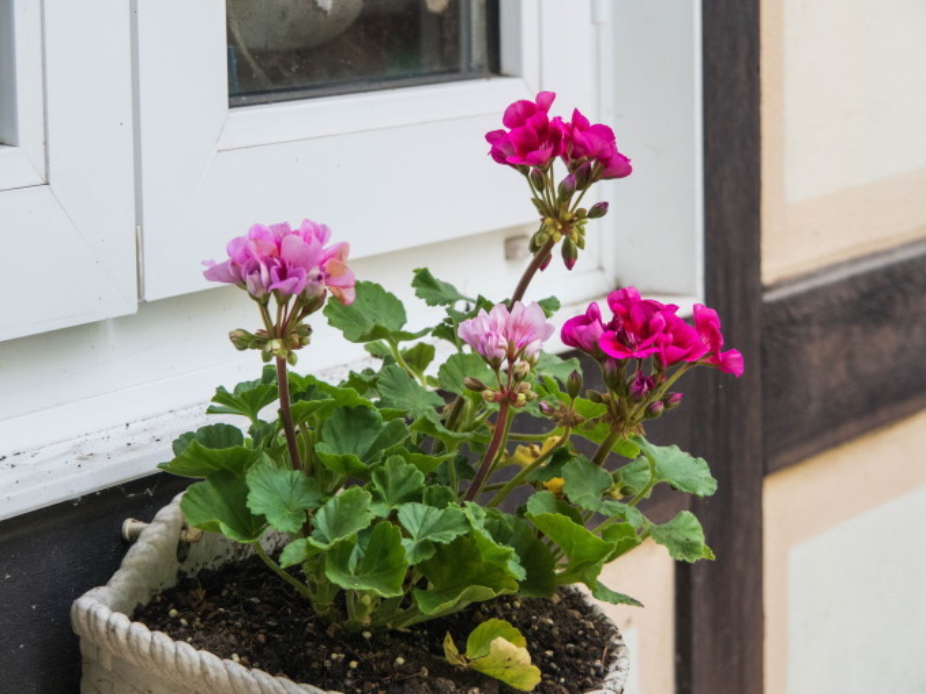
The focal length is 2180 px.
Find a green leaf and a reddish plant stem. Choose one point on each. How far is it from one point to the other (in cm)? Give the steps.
Green leaf: at (459, 579), depth ≈ 112.1 cm
Reddish plant stem: at (286, 412), depth ≈ 111.2 cm
Offset in the image plane ≈ 12.3 cm
Depth offset = 112.1 - 111.2 = 0.9 cm
Distance = sqrt(offset in the image plane^2 + depth offset^2) = sqrt(12.3^2 + 0.9^2) = 12.3 cm
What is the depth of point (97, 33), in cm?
124.0
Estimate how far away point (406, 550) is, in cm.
108.4
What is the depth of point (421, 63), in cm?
152.5
